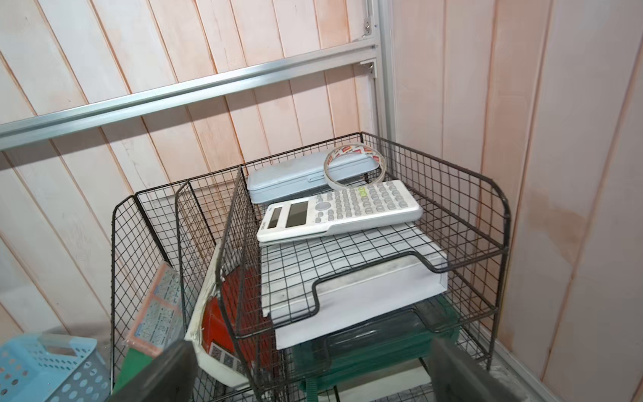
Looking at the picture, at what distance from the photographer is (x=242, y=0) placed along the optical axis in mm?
401

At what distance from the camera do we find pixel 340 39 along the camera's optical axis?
456mm

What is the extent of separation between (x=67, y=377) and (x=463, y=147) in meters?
0.630

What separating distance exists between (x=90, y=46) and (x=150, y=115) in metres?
0.109

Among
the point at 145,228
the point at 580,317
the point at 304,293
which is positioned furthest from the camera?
the point at 145,228

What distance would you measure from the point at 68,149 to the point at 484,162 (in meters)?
0.634

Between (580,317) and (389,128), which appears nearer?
(580,317)

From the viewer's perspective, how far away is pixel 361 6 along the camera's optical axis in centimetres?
44.6

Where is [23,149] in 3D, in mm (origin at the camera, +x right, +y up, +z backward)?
(-476, 77, -397)

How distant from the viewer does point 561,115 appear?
0.251 meters

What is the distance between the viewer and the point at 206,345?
11.65 inches

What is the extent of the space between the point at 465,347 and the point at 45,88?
701 millimetres

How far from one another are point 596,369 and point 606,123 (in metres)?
0.240

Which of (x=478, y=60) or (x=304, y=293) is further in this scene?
(x=478, y=60)

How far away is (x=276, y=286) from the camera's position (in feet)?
0.714

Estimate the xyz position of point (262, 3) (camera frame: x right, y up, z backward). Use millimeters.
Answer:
(-94, 291, -409)

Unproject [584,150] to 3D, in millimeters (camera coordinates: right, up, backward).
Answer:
(241, 43, -242)

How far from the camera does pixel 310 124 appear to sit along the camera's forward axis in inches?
19.44

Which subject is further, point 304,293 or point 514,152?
point 514,152

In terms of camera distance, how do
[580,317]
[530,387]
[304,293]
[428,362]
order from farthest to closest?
[530,387]
[580,317]
[304,293]
[428,362]

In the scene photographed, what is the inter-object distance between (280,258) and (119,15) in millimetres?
414

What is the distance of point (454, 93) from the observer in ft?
1.172

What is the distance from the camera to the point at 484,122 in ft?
1.066
